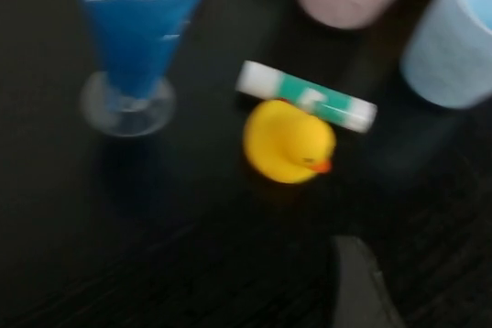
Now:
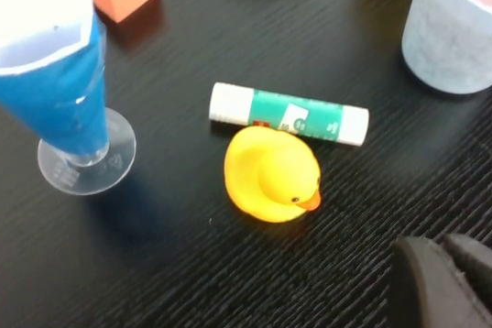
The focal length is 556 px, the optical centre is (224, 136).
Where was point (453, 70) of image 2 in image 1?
[445, 83]
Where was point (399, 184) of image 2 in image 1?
[388, 171]
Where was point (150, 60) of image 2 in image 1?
[187, 33]
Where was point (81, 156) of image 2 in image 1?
[130, 99]
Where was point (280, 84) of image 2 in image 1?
[297, 73]
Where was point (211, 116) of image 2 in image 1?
[237, 88]
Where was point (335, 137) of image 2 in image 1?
[341, 122]
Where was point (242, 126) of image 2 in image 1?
[261, 102]
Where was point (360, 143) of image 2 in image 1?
[362, 130]
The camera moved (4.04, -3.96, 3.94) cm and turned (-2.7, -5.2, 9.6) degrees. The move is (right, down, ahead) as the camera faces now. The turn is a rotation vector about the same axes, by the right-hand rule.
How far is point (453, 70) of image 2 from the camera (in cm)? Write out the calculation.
Same point in image 1: (445, 83)
Lens distortion: small
With the camera's turn undone = (445, 83) rotated by (2.7, 5.2, -9.6) degrees = (492, 11)
Disparity in y = 11 − 70 = -59 px
Pixels from centre = 11 − 136 = -125 px
Depth = (focal length × move down − pixels from centre × move ahead) ÷ disparity = (556 × (-3.96) − (-125) × 3.94) ÷ (-59) = (-2201.76 − (-492.5)) ÷ (-59) = -1709.26 ÷ (-59) = 29.0 cm
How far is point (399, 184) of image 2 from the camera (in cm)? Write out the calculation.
Same point in image 1: (388, 171)
Lens distortion: small
With the camera's turn undone = (388, 171) rotated by (2.7, 5.2, -9.6) degrees = (446, 113)
Disparity in y = 113 − 184 = -71 px
Pixels from centre = 113 − 136 = -23 px
Depth = (focal length × move down − pixels from centre × move ahead) ÷ disparity = (556 × (-3.96) − (-23) × 3.94) ÷ (-71) = (-2201.76 − (-90.62)) ÷ (-71) = -2111.14 ÷ (-71) = 29.7 cm
